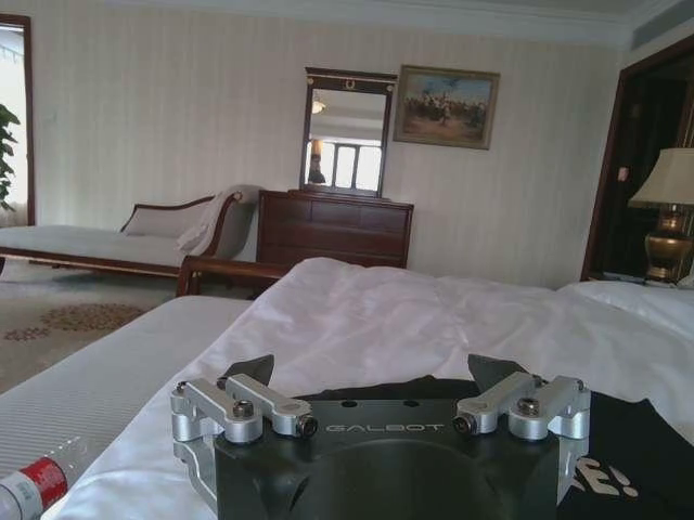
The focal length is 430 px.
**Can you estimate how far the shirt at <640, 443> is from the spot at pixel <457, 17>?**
About 12.0 feet.

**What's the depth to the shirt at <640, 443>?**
About 1.8 feet.

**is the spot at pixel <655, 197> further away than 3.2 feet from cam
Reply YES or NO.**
YES.

